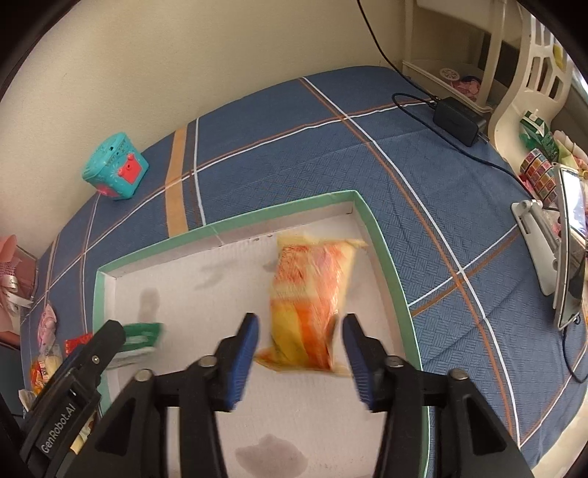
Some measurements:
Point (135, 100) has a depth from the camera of 0.241m.
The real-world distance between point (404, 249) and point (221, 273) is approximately 0.155m.
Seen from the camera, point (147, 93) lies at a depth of 0.243m.
